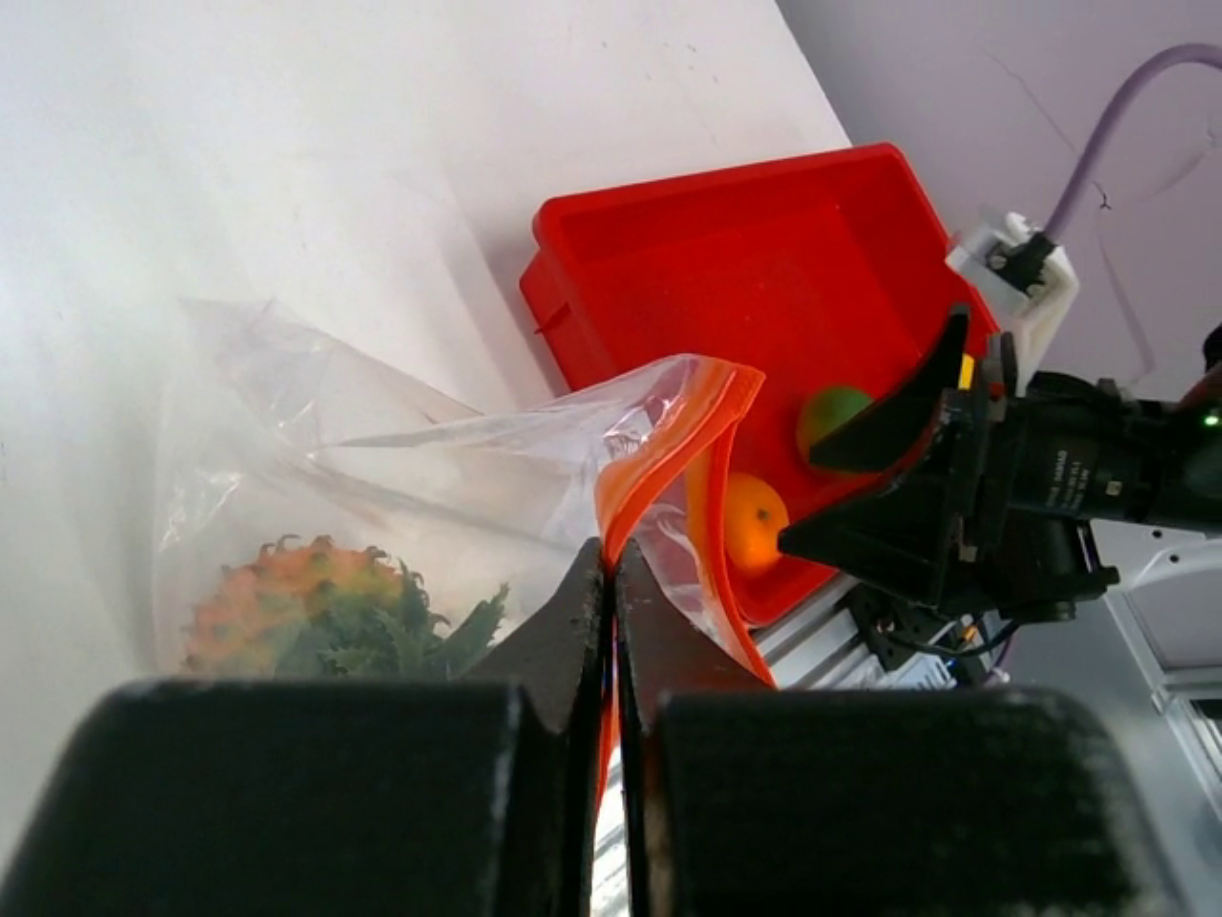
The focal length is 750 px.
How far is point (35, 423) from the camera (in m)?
0.347
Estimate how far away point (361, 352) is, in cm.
44.4
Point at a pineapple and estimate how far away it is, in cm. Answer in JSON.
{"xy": [312, 610], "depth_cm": 38.0}
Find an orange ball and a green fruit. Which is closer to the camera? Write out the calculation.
Orange ball: at (757, 514), depth ≈ 47.0 cm
Green fruit: at (829, 409), depth ≈ 57.9 cm
Depths: 47.0 < 57.9
Closer: orange ball
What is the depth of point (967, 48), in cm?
75.9
